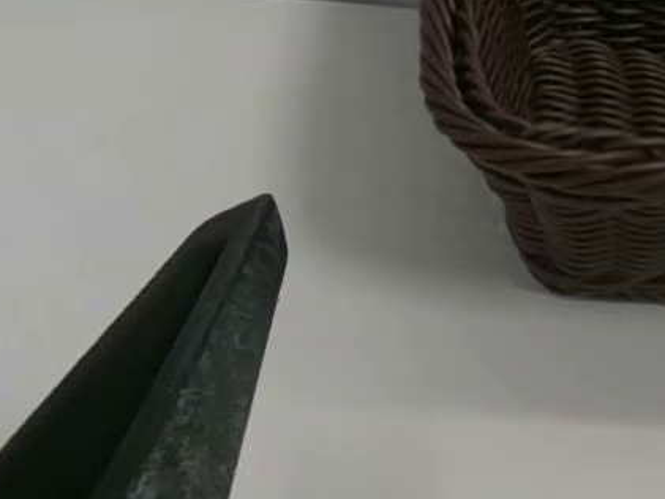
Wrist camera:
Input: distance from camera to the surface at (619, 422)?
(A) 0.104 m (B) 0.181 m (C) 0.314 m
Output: C
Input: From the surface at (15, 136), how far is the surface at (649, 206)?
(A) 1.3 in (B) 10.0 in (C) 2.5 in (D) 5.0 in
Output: B
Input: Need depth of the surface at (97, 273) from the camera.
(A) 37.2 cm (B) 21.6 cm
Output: A
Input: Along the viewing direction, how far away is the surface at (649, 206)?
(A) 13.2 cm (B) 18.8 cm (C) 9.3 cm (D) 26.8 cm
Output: D
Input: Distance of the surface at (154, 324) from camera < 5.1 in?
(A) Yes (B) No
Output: A
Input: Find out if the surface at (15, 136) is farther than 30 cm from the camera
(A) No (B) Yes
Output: B
